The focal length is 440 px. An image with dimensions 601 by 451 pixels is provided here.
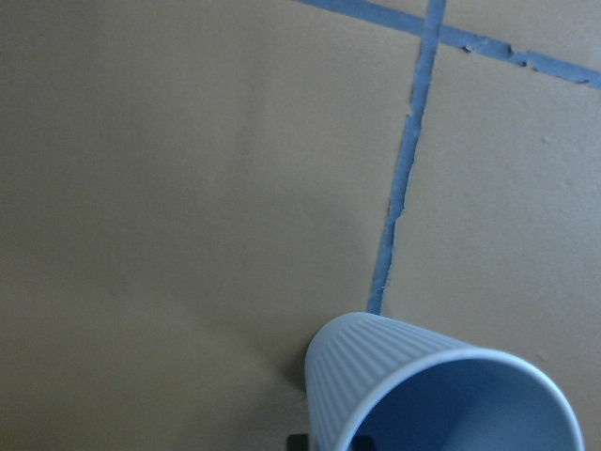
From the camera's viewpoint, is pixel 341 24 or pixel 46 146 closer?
pixel 46 146

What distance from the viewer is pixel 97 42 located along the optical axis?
0.202 metres

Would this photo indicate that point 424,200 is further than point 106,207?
Yes

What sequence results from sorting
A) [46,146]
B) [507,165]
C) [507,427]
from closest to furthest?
[507,427]
[46,146]
[507,165]

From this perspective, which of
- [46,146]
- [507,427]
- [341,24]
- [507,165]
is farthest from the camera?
[507,165]

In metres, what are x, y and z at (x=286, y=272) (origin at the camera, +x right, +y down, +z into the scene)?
(-0.007, 0.023, 0.222)

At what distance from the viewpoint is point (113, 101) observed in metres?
0.204

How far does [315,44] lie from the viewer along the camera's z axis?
0.721ft

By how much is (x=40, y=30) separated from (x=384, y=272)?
20.1 centimetres

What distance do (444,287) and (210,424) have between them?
0.141 m

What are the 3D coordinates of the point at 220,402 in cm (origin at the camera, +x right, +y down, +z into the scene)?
(-4.0, 8.7, 21.9)

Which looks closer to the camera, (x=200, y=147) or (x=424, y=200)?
(x=200, y=147)

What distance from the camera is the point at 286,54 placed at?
0.217 meters

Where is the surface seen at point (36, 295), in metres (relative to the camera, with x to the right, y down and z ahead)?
(-0.122, 0.031, 0.201)

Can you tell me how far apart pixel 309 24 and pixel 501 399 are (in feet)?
0.618

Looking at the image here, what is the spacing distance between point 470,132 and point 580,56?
0.082m

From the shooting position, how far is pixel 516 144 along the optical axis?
0.242 meters

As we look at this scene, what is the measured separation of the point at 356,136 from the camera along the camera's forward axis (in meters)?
0.226

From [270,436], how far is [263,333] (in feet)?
0.176

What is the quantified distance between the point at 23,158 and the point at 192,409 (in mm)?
143

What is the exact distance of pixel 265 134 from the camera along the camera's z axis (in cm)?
21.7

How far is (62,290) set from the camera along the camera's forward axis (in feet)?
0.668

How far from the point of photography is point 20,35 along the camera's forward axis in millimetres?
196
